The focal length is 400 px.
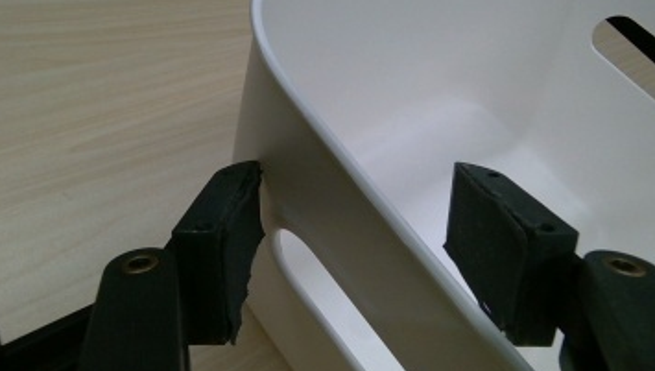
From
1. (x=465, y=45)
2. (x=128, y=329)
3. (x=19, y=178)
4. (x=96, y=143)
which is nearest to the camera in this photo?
(x=128, y=329)

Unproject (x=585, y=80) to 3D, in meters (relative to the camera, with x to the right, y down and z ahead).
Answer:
(0.172, -0.070, 0.265)

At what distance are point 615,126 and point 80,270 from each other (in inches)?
12.67

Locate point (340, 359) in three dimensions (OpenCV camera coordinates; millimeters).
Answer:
(4, 50, 117)

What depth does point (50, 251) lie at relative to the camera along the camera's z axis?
18.2 centimetres

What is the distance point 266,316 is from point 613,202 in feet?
0.813

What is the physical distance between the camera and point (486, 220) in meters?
0.084

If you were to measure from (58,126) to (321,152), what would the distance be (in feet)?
0.647

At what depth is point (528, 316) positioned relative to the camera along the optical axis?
0.247 feet

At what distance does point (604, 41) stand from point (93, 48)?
20.89 inches

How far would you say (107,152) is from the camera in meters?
0.214

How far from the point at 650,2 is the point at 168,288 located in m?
0.289

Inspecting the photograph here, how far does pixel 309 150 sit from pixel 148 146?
17.0 centimetres

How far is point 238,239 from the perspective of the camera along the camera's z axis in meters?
0.084

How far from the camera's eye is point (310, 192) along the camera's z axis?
0.297ft

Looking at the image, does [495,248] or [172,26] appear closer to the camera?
[495,248]

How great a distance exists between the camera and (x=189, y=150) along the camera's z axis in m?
0.229

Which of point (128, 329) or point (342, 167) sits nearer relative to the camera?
point (128, 329)

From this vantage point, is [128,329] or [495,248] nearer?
[128,329]

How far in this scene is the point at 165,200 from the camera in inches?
8.30

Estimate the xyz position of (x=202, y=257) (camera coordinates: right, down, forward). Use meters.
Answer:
(-0.023, 0.013, 0.073)

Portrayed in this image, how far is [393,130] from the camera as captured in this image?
26.7 cm

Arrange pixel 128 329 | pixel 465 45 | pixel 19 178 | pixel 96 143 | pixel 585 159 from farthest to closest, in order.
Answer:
pixel 585 159 > pixel 465 45 > pixel 96 143 > pixel 19 178 > pixel 128 329
